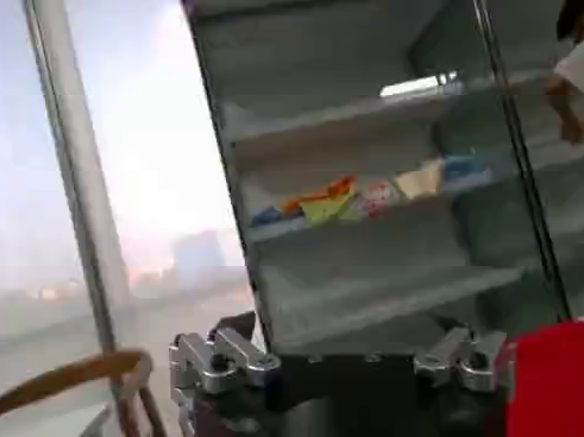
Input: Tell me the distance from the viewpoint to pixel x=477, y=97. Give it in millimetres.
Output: 1373 millimetres
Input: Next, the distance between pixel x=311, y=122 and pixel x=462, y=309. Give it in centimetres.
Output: 102.3 centimetres
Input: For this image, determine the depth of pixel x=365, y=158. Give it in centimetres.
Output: 169.4 centimetres
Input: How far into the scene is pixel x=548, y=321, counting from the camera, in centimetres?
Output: 129.5 centimetres
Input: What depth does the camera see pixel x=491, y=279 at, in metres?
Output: 1.326 metres
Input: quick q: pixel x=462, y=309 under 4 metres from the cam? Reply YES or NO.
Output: YES
